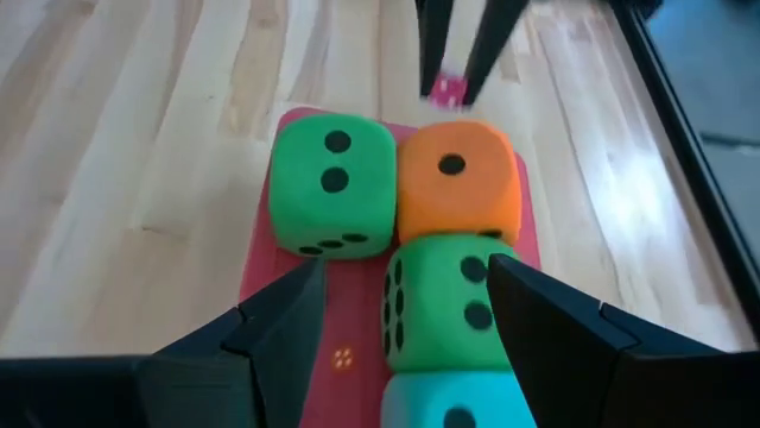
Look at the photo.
Going by the photo, to move the green die at [334, 153] to where the orange die at [460, 196] is, would you go right or left?
[A] right [B] left
[A]
Is the orange die at [460, 196] over 0.1m across?
[A] Yes [B] No
[B]
